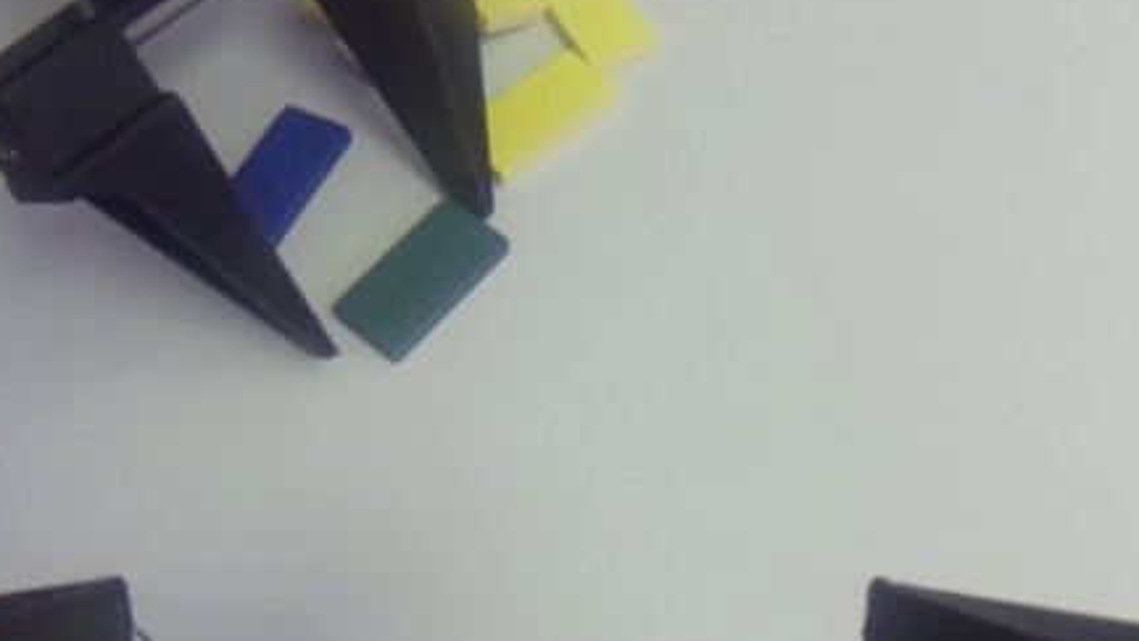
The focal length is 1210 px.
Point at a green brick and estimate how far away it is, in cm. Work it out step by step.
Position in the image: (417, 280)
Endpoints: (362, 337), (480, 219)
Apparent size = √((480 - 362)² + (337 - 219)²) = 167 px
Actual size ≈ 4.2 cm
Distance from the camera = focal length × actual size / apparent size = 1210 × 4.2 / 167 = 30.4 cm
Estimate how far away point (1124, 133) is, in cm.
31.3
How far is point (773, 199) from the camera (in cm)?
30.8
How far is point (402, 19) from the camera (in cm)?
27.6
